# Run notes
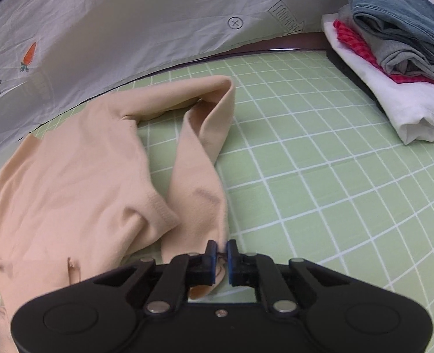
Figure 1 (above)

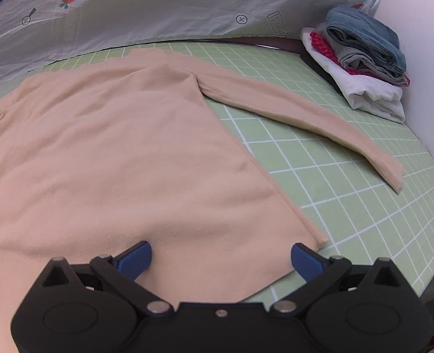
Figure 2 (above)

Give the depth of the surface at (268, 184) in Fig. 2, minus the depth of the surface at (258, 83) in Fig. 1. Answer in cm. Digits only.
-12.9
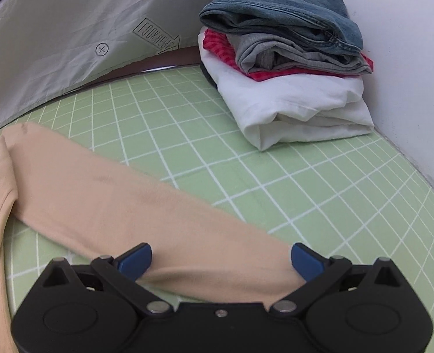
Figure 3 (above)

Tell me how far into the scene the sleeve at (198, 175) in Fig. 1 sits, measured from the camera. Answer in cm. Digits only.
16.7
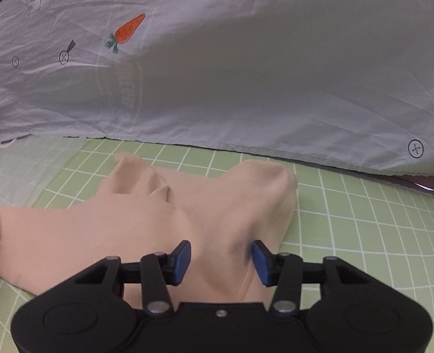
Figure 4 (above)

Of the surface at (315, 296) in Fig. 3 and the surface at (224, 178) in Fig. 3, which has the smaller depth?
surface at (315, 296) in Fig. 3
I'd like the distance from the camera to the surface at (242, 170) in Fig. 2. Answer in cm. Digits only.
21.0
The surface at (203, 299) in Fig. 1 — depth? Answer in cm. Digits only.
13.8
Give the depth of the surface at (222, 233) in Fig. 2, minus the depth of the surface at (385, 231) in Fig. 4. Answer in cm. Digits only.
-4.0
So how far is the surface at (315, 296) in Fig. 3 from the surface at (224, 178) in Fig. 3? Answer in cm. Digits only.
16.6
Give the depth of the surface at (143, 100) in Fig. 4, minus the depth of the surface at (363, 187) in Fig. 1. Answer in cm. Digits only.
11.9
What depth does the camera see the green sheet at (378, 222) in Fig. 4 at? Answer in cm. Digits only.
21.7
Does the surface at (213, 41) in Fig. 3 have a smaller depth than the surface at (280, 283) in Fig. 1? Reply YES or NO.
NO.
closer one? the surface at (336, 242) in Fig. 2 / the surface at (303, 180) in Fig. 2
surface at (336, 242) in Fig. 2
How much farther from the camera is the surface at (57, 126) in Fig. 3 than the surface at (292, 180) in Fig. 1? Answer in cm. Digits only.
7.0
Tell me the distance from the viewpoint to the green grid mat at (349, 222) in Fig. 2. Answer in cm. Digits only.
19.5
